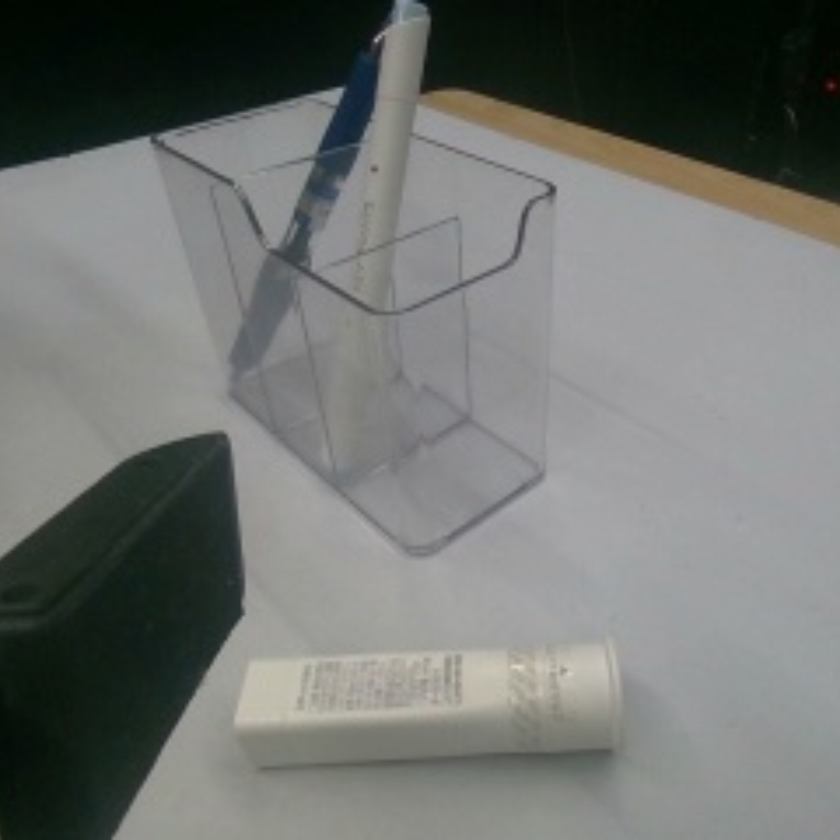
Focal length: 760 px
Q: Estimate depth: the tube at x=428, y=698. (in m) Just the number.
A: 0.173
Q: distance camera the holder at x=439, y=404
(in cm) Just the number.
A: 20.8
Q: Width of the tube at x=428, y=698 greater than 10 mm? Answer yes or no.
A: Yes.
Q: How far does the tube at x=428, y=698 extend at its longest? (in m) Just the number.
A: 0.088
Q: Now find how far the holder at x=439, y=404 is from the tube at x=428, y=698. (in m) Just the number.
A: 0.076
